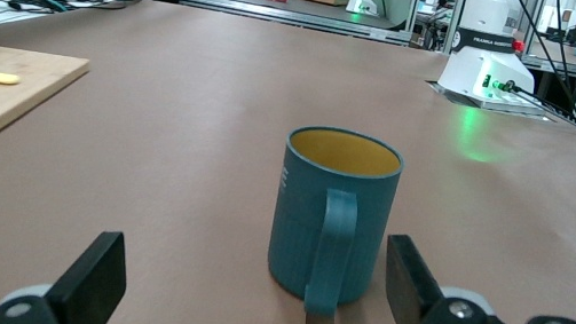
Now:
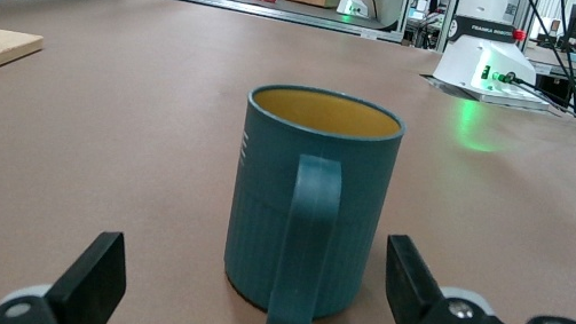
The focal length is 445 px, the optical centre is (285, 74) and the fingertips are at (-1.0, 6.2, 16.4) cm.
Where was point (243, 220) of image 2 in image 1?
[284, 233]
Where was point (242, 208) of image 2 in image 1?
[283, 225]
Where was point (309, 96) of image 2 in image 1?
[331, 135]
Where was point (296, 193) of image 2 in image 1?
[326, 219]
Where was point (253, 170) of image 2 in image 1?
[292, 197]
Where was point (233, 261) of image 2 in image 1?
[275, 263]
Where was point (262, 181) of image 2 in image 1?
[299, 206]
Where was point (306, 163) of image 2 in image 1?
[332, 195]
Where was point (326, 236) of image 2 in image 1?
[347, 247]
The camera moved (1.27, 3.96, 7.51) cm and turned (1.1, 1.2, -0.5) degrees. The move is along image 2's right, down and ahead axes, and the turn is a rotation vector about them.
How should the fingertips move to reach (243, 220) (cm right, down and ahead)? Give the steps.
Match in image 1: (284, 233)
Lens distortion: small
Without the rotation = (284, 233) rotated by (-1.1, -1.2, 0.5) degrees = (273, 243)
Parallax in x = 273 - 243 = 30 px
Pixels from centre = 273 - 285 = -12 px
Depth = (focal length * move right - pixels from centre * move ahead) / parallax = (445 * 1.27 - (-12) * 7.51) / 30 = (565.15 - (-90.12)) / 30 = 655.27 / 30 = 21.8 cm
Right of the camera = (x - centre x) * depth / focal length = (243 - 285) * 21.8 / 445 = -2.1 cm
Down from the camera = (y - centre y) * depth / focal length = (220 - 74) * 21.8 / 445 = 7.2 cm
Offset = (right, down, depth) - fingertips = (-2.1, 7.2, 21.8) - (-1.0, 6.2, 16.4) = (-1.1, 1.0, 5.4) cm
Between the fingers? no
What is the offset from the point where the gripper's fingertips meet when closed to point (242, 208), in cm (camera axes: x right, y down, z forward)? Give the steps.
Match in image 1: (283, 225)
Lens distortion: small
Without the rotation = (283, 225) rotated by (-1.1, -1.2, 0.5) degrees = (272, 235)
Parallax in x = 272 - 242 = 30 px
Pixels from centre = 272 - 285 = -13 px
Depth = (focal length * move right - pixels from centre * move ahead) / parallax = (445 * 1.27 - (-13) * 7.51) / 30 = (565.15 - (-97.63)) / 30 = 662.78 / 30 = 22.1 cm
Right of the camera = (x - centre x) * depth / focal length = (242 - 285) * 22.1 / 445 = -2.1 cm
Down from the camera = (y - centre y) * depth / focal length = (208 - 74) * 22.1 / 445 = 6.7 cm
Offset = (right, down, depth) - fingertips = (-2.1, 6.7, 22.1) - (-1.0, 6.2, 16.4) = (-1.1, 0.5, 5.7) cm
Between the fingers? no
